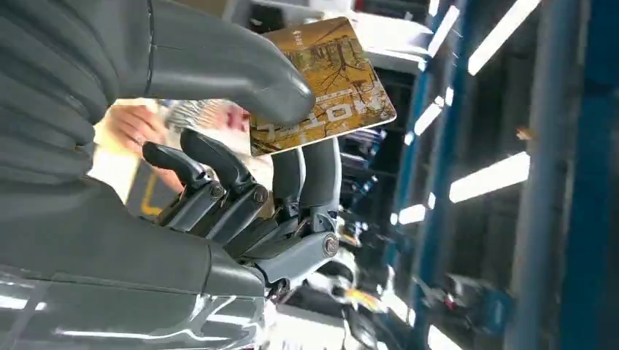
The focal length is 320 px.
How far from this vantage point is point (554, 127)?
223.2cm

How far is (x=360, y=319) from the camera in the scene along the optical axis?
441.1cm

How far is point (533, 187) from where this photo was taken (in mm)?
2160

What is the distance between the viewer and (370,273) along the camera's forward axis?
7.122ft

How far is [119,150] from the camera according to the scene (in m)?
0.633

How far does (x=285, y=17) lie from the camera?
3.171m

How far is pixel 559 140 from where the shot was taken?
2215mm
